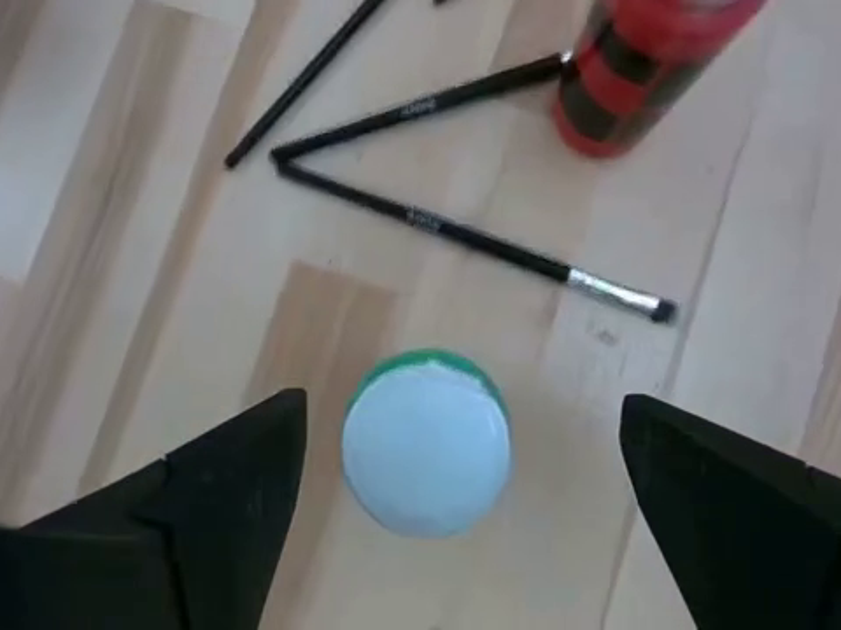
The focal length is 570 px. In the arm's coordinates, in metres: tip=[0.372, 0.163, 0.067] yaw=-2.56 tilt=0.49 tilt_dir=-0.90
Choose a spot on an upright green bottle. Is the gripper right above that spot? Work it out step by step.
Upright green bottle: at (426, 440)
Where the gripper would land: (469, 414)
Error right in the image ~ -0.007 m
Error up in the image ~ -0.004 m
Image right, in the arm's axes = (cos(yaw), sin(yaw)) = (cos(-2.56), sin(-2.56)) = (-0.836, -0.549)
Image up, in the arm's axes = (-sin(yaw), cos(yaw)) = (0.549, -0.836)
Move = error right * image right + error up * image up = -0.007 * (-0.836, -0.549) + (-0.004) * (0.549, -0.836) = (0.004, 0.007) m
New position = tip + move = (0.372, 0.163) + (0.004, 0.007) = (0.376, 0.170) m
Length of the move = sqrt(0.004**2 + 0.007**2) = 0.008 m
Lined up (within 0.02 m)? 0.008 < 0.02, so yes
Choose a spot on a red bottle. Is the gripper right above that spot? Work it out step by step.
Red bottle: at (642, 70)
Where the gripper would land: (469, 414)
Error right in the image ~ 0.045 m
Error up in the image ~ 0.083 m
Image right, in the arm's axes = (cos(yaw), sin(yaw)) = (cos(-2.56), sin(-2.56)) = (-0.836, -0.549)
Image up, in the arm's axes = (-sin(yaw), cos(yaw)) = (0.549, -0.836)
Move = error right * image right + error up * image up = 0.045 * (-0.836, -0.549) + 0.083 * (0.549, -0.836) = (0.008, -0.094) m
New position = tip + move = (0.372, 0.163) + (0.008, -0.094) = (0.380, 0.069) m
Length of the move = sqrt(0.008**2 + (-0.094)**2) = 0.094 m
Lined up (within 0.02 m)? 0.094 >= 0.02, so no
